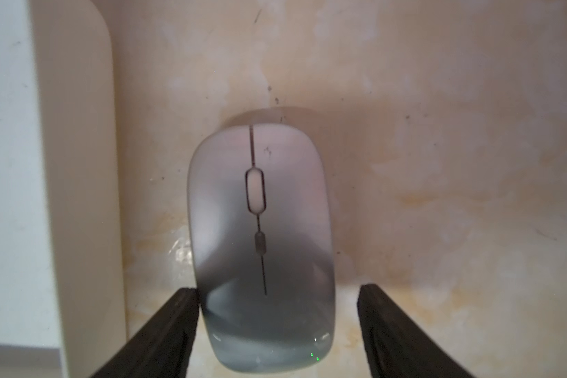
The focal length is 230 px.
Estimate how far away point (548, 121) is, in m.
0.107
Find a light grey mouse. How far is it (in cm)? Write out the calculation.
Location: (258, 201)
Opposite edges: (193, 254), (331, 242)
Span in the image = sqrt((331 - 193)^2 + (254 - 242)^2) = 139 px
Real span: about 5.2 cm
Distance = focal length * real span / span in the image = 230 * 5.2 / 139 = 8.6 cm
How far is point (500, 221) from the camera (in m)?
0.114
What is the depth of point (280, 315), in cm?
8.7
